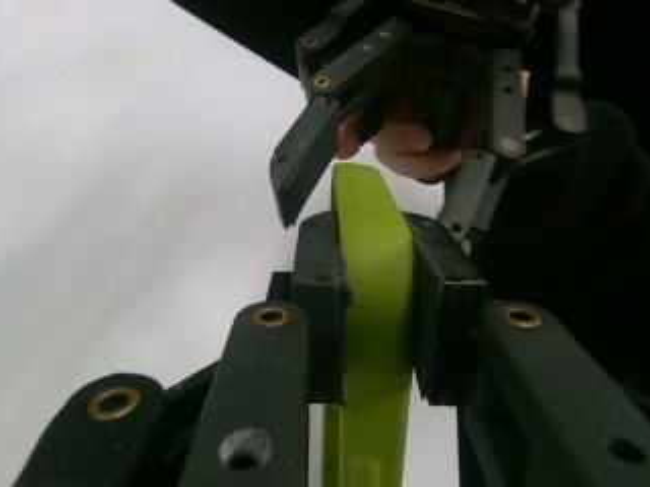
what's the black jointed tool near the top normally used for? gripping and picking things up
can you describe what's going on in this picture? a black gripper is holding a lime green object between its jaws. at the top, a hand can be seen behind another black jointed gripper. there's a plain whitish background on the left and dark fabric on the right.
What's the depth to the point at (372, 305), in inches? approx. 3.5in
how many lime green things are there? just one
